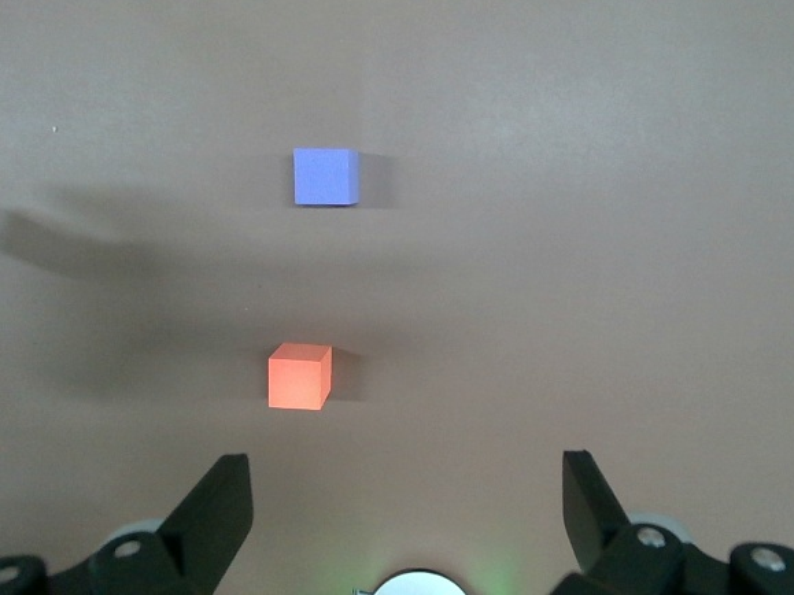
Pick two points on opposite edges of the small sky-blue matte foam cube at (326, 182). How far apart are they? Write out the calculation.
True span ≈ 6.0 cm
Edges: (326, 148), (326, 204)
Span in the image = 204 − 148 = 56 px
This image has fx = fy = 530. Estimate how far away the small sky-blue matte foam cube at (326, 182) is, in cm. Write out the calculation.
Depth = focal length × true span ÷ span in the image = 530 × 6.0 ÷ 56 = 56.8 cm
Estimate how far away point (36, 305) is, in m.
0.68
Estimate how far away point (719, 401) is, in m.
0.67
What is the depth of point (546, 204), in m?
0.64
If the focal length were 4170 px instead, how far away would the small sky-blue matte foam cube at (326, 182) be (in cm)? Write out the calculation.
Depth = focal length × true span ÷ span in the image = 4170 × 6.0 ÷ 56 = 446.8 cm
